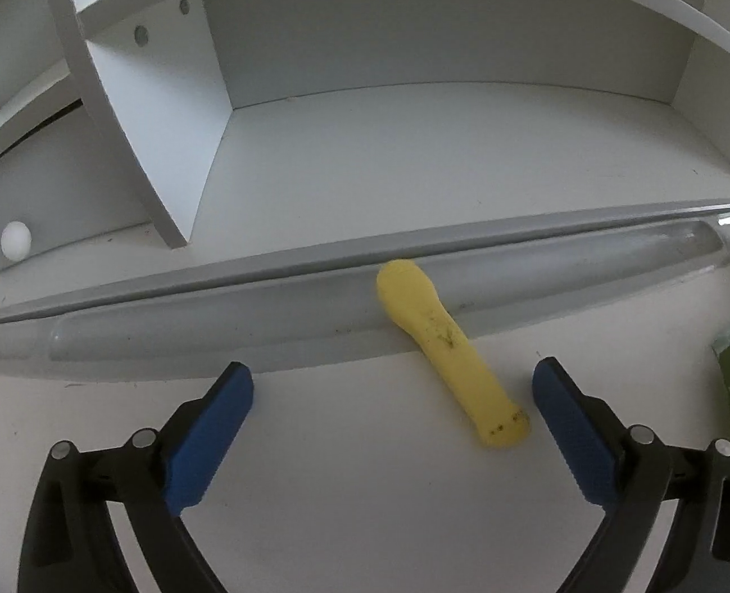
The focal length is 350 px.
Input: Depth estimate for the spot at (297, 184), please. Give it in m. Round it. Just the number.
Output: 0.17
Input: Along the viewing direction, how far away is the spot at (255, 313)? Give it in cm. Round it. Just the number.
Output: 14
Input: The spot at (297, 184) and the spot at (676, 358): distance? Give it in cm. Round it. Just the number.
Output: 21
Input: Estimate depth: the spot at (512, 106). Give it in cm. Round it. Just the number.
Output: 21
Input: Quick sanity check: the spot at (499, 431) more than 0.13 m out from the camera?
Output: No.
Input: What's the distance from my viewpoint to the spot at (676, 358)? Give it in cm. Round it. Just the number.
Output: 11
